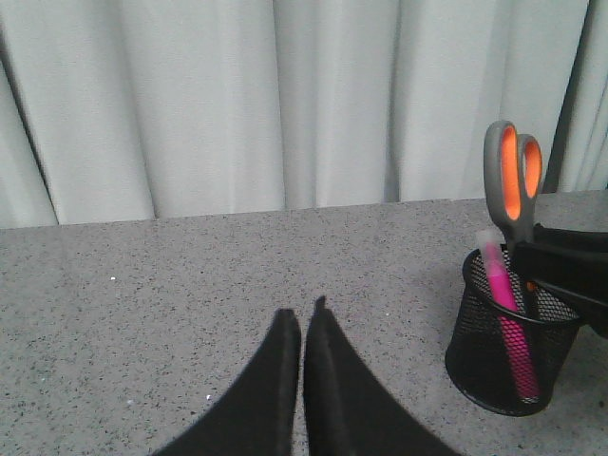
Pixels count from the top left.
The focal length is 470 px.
the spot at pixel (389,351) distance from viewpoint: 39.5 cm
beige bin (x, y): not in this picture
